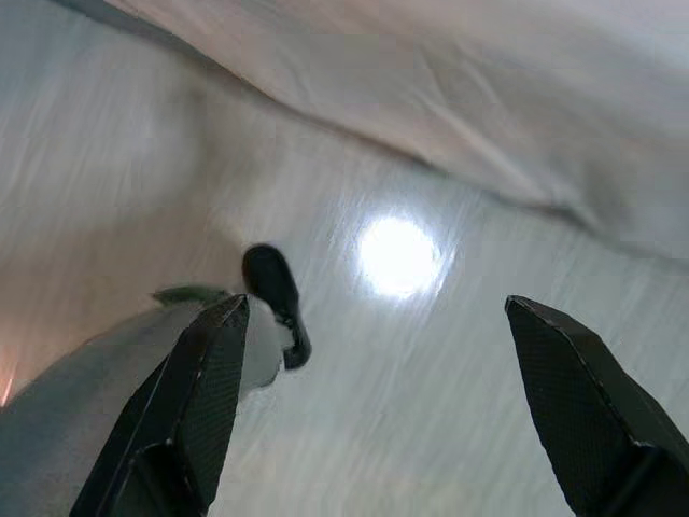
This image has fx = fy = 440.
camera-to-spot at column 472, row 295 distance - 0.672 metres.
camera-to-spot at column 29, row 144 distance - 0.612 metres.
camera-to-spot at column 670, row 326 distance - 0.696 metres.
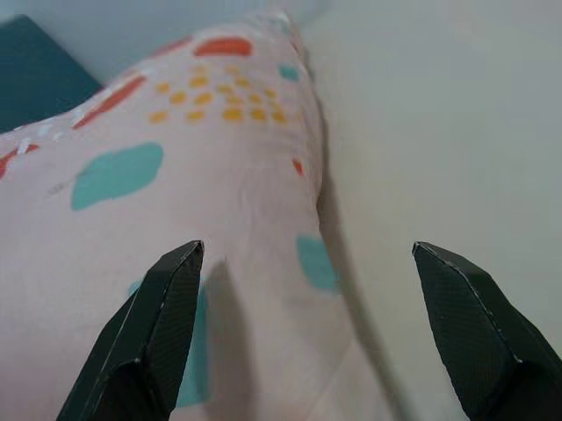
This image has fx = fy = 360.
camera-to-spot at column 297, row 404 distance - 0.110 metres.
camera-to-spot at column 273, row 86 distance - 0.278 metres.
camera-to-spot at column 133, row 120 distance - 0.213 metres.
